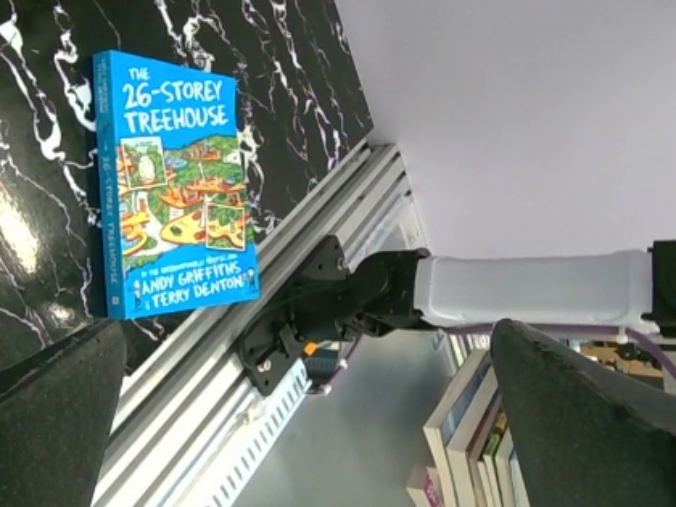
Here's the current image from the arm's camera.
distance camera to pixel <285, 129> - 0.662 meters
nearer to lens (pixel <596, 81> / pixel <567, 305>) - pixel <567, 305>
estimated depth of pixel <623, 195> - 0.770 meters
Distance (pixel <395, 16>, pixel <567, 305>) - 0.431 meters
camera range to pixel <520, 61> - 0.726 meters
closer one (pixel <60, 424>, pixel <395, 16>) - pixel <60, 424>
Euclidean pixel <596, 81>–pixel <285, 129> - 0.351 meters
